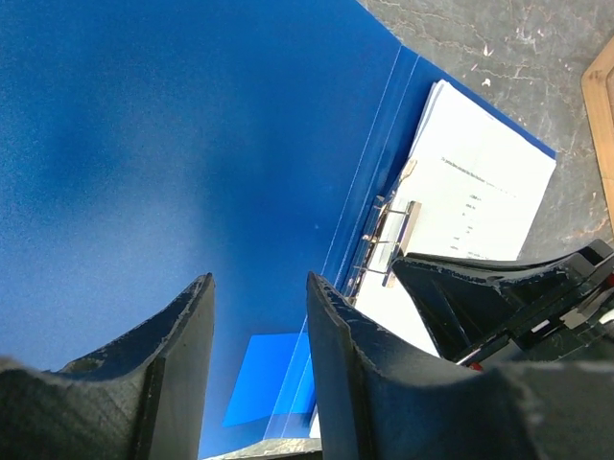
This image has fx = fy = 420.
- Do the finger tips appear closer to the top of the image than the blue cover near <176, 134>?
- no
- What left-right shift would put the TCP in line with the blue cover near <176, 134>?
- left: 4.8 centimetres
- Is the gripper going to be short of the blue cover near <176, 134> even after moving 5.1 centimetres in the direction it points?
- yes
